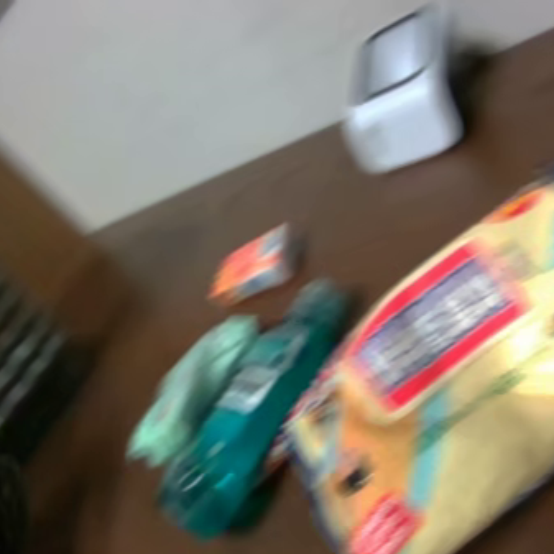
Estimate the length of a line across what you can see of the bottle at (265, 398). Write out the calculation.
Real size: about 17.4 cm
Endpoints: (180, 525), (338, 292)
Size in the image = sqrt((338 - 180)^2 + (525 - 292)^2) = 282 px
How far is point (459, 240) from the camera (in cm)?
25.7
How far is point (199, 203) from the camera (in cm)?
78.2
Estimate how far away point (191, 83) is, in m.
0.716
